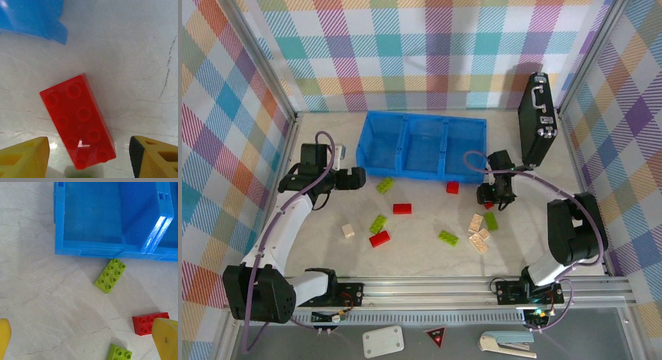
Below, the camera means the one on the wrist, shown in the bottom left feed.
How far left or right of the fingertips is the blue bin seen at column 93, row 250? (Unit: cm) Answer in JSON. Use signs: + is right.
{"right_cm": 2.1}

I want to know the distance between the gripper fingertips and the green brick seen at column 110, row 276. (Unit: cm) Answer in JSON.
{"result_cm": 18.3}

From the tips of the fingers, how far forward along the approach axis is the blue bin seen at column 93, row 250? (Unit: cm) Answer in JSON.
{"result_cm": 15.7}

